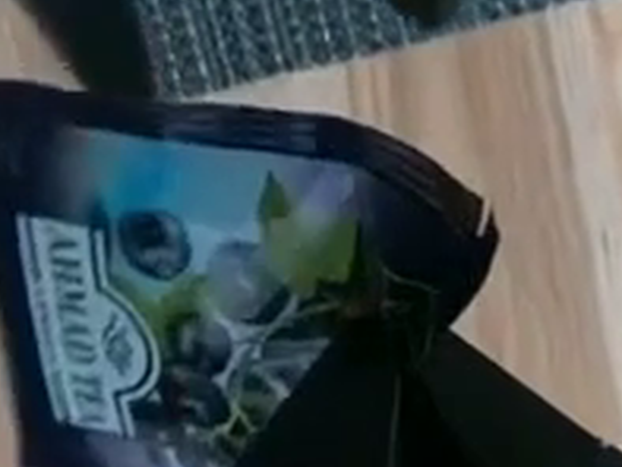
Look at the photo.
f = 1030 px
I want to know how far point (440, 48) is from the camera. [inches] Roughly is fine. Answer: About 11 inches.
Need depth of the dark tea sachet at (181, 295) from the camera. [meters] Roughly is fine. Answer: About 0.11 meters.
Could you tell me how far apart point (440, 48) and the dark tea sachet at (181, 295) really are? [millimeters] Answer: About 186 millimeters.
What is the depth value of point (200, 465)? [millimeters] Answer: About 126 millimeters.
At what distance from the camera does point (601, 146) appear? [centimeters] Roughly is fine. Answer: About 29 centimeters.
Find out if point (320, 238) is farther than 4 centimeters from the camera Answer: Yes.
